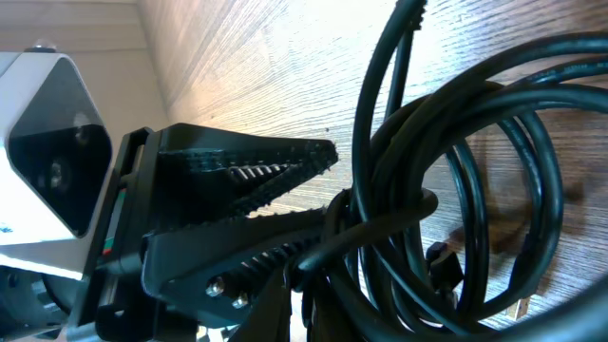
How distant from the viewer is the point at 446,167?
170 millimetres

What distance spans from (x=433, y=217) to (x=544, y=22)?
111mm

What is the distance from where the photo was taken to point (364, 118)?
0.337 ft

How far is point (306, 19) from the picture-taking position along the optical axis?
0.236 metres

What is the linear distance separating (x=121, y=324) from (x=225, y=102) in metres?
0.359

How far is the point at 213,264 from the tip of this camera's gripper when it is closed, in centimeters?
3.1

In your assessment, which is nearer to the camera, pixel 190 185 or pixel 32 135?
pixel 32 135

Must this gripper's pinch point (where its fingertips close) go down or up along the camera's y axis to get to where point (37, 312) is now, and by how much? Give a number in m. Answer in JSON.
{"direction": "down", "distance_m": 0.028}

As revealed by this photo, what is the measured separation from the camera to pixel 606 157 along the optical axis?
0.375 feet

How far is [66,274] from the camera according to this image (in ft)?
0.381

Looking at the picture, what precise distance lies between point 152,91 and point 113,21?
18.4 cm

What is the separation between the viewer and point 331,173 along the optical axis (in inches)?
10.41

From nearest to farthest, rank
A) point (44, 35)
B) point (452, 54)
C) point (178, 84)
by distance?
point (452, 54) < point (178, 84) < point (44, 35)

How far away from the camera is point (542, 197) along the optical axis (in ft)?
0.408

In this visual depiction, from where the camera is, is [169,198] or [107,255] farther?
[169,198]

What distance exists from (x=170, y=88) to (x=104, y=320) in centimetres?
69.2

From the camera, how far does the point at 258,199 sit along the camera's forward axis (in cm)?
16.4

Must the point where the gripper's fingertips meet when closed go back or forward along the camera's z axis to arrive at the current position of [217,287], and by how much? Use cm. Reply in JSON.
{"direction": "forward", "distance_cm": 2.0}

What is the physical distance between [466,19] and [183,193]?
157mm

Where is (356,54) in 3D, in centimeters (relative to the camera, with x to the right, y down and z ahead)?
(3.7, -7.7, 20.3)

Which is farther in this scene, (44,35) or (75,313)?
(44,35)

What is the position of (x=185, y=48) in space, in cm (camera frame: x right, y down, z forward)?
(-19.7, -20.8, 52.5)

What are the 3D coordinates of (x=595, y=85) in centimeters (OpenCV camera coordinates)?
(10.8, -3.1, 11.2)

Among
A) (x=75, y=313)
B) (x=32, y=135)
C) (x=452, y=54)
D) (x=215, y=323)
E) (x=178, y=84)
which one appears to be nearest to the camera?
(x=32, y=135)

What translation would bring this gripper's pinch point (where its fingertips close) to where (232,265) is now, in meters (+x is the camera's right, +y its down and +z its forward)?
(-0.024, -0.001, 0.013)

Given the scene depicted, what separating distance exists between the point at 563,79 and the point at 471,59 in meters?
0.044

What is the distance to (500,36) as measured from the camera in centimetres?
13.2
